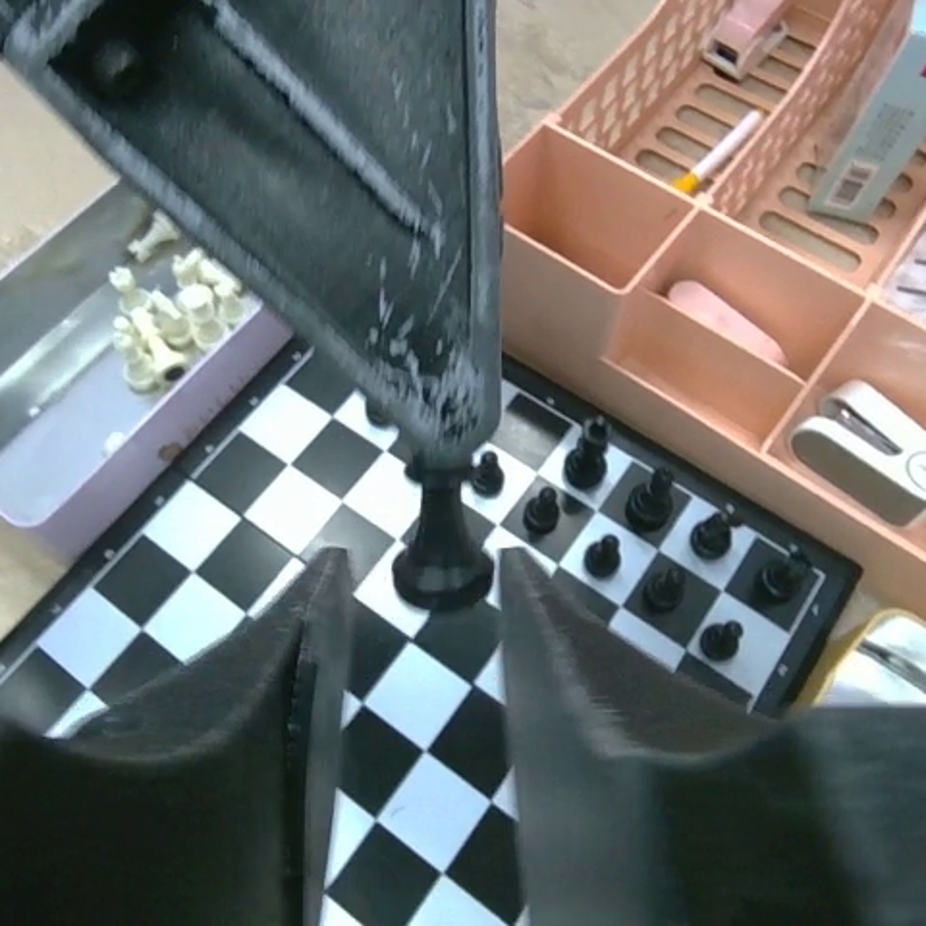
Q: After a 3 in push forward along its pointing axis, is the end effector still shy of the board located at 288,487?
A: Yes
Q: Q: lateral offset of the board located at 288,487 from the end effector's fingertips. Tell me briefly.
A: Should be 2.5 in left.
